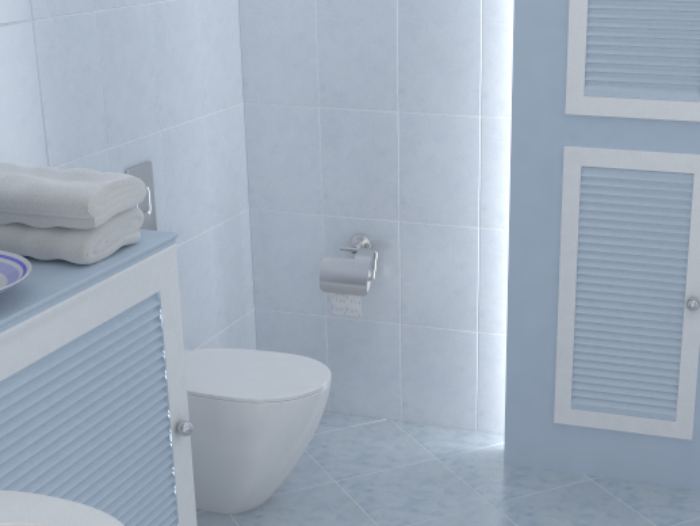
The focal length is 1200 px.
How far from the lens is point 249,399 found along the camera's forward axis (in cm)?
311

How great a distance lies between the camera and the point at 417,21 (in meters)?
3.50

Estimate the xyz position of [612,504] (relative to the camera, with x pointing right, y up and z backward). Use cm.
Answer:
(73, -68, -328)

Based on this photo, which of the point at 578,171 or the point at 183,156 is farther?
the point at 183,156

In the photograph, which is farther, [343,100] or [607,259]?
[343,100]

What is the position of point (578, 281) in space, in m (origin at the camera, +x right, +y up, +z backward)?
(0.64, -0.05, -3.31)

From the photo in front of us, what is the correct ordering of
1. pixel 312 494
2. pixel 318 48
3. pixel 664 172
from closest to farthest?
pixel 664 172 < pixel 312 494 < pixel 318 48

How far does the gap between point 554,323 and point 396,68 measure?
881mm

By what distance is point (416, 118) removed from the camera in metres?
3.58

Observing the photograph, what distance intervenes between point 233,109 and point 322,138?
0.28 metres

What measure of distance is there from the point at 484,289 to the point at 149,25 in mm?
1230

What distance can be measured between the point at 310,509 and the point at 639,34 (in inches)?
61.0

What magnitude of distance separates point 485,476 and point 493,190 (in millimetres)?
843

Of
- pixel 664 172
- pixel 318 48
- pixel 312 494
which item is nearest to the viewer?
pixel 664 172

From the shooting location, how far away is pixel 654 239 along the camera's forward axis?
3.20 m

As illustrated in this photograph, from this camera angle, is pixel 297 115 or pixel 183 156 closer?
pixel 183 156

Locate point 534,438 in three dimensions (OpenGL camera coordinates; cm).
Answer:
(54, -52, -350)

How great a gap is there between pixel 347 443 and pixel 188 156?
1.00 meters

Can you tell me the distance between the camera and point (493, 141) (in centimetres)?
351

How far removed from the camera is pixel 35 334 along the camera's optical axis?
85.6 inches

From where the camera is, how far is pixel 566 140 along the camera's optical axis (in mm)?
3226

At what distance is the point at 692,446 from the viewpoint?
332 centimetres

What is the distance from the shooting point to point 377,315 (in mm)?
3804
